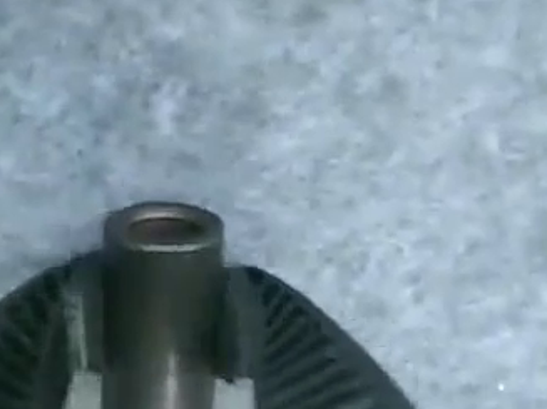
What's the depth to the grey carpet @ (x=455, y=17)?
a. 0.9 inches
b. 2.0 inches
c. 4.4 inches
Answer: c.
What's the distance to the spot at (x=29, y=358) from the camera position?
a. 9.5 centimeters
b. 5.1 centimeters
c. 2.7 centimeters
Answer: a.
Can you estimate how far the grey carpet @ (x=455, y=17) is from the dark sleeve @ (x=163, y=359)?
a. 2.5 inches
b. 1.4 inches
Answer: a.
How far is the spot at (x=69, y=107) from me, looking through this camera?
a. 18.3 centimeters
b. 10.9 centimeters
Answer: b.
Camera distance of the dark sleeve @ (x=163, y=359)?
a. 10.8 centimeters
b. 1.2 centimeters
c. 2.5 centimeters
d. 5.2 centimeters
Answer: a.
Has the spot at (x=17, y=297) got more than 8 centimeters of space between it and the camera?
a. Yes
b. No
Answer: a.
